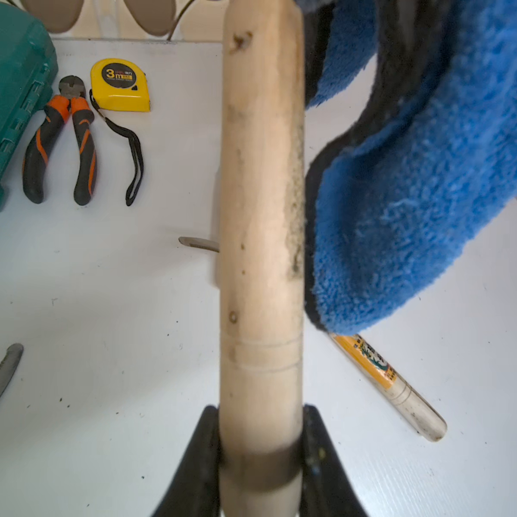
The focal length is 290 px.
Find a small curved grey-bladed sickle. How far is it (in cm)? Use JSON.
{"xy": [260, 214], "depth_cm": 6.6}
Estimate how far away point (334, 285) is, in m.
0.09
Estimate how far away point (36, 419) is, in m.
0.20
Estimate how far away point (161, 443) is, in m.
0.22
